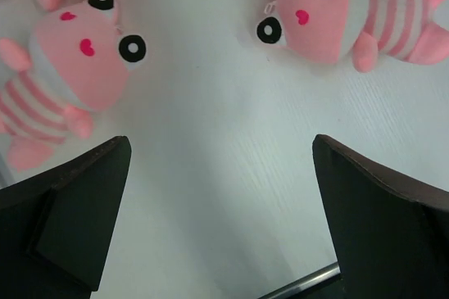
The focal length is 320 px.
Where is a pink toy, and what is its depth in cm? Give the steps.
Pixel: (334, 7)
Edges: (267, 6), (432, 12)
Span in pixels = √((432 − 267)² + (12 − 6)²) = 165 px
Physical span ≈ 17.1 cm
Distance from the camera = focal length × physical span ÷ span in pixels = 320 × 17.1 ÷ 165 = 33.2 cm
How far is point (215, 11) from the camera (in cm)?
38.8
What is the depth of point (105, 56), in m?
0.315
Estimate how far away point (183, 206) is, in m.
0.402
